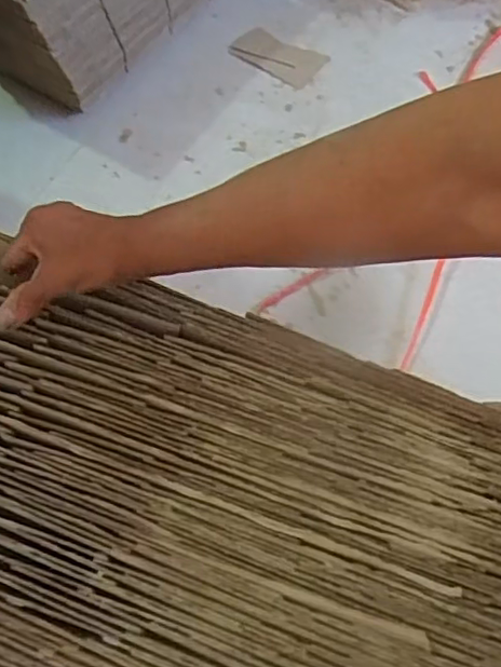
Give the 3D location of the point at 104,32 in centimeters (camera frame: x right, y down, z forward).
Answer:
(-16.7, -34.4, 69.0)

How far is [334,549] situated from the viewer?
39.5cm

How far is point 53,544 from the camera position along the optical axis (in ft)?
1.27

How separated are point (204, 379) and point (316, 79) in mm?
569

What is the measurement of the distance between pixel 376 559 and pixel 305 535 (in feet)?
0.14

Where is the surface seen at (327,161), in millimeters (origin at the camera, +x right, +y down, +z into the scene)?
(39, -87, 320)

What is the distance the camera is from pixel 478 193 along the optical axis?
0.28 metres

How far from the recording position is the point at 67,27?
63.1 centimetres

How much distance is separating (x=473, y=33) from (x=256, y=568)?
2.693 ft

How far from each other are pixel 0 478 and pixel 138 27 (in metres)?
0.58

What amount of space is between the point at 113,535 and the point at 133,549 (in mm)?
14

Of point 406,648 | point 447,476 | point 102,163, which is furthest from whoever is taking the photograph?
point 102,163

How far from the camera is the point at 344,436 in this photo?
42.6 cm

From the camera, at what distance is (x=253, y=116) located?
31.68 inches

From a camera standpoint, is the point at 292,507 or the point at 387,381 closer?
the point at 292,507

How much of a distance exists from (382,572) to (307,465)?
72 millimetres

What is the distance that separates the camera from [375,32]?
35.26 inches

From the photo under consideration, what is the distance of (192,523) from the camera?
396 mm

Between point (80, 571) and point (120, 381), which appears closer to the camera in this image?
point (80, 571)

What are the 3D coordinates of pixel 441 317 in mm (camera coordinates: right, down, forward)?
(192, -18, 667)

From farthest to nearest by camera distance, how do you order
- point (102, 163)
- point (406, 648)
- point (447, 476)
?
1. point (102, 163)
2. point (447, 476)
3. point (406, 648)

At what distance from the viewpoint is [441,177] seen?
287mm
